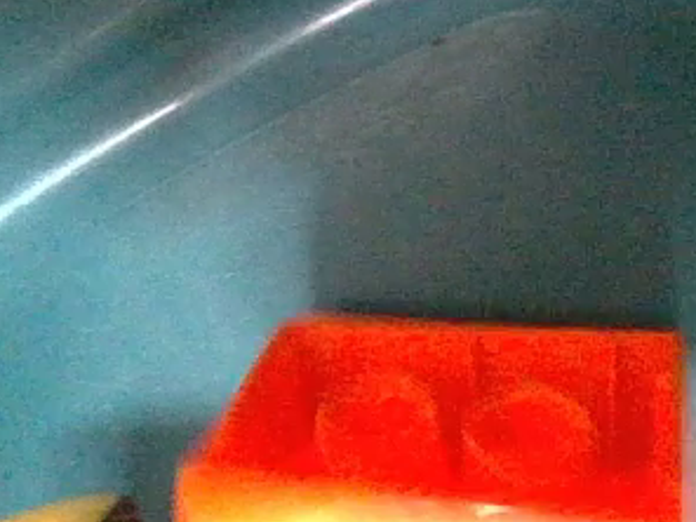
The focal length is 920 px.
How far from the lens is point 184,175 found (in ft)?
0.401

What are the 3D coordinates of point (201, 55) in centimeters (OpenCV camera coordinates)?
(-1.8, -2.5, 11.2)

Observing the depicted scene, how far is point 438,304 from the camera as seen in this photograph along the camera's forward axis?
0.118 meters

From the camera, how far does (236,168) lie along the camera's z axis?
0.120m

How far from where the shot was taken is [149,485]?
0.447 feet

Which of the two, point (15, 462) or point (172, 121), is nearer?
point (172, 121)

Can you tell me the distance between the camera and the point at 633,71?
0.103 m

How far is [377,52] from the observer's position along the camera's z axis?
0.362ft

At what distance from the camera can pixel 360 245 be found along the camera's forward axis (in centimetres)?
11.9

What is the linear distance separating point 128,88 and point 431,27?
1.49 inches

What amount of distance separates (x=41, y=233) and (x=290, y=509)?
5.5 cm

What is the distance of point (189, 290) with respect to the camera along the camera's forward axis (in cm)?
12.8

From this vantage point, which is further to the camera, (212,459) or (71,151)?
(71,151)

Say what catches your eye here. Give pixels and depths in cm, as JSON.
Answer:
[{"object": "orange brick", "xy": [445, 469], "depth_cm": 9.4}]

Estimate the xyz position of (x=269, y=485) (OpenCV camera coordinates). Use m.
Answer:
(-0.008, 0.022, 0.095)

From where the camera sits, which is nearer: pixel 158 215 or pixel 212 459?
pixel 212 459

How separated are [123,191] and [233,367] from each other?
2.8 centimetres

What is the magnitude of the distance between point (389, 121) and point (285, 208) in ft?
0.059
